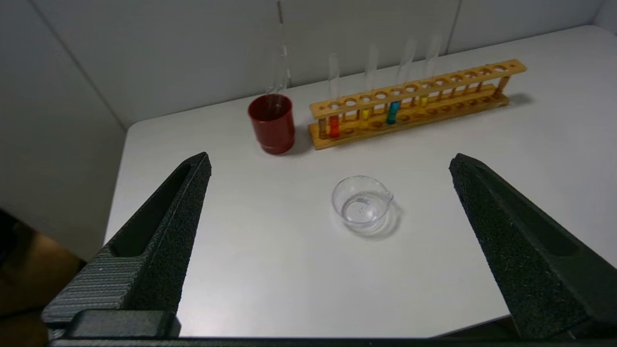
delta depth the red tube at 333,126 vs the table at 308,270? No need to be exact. About 0.13 metres
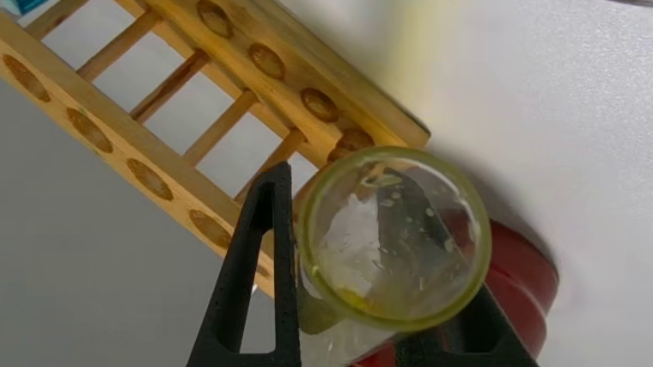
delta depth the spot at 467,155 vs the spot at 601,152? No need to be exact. About 0.04 metres
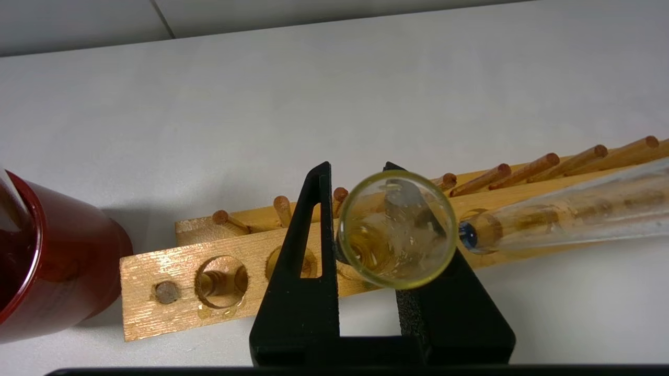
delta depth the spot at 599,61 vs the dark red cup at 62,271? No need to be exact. About 0.14 metres
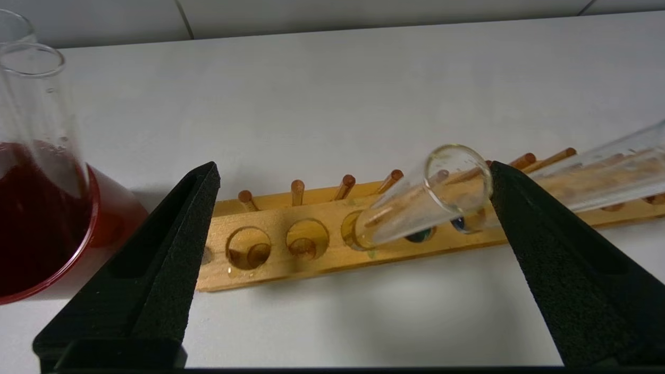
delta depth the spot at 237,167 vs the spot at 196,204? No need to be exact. About 0.18 metres
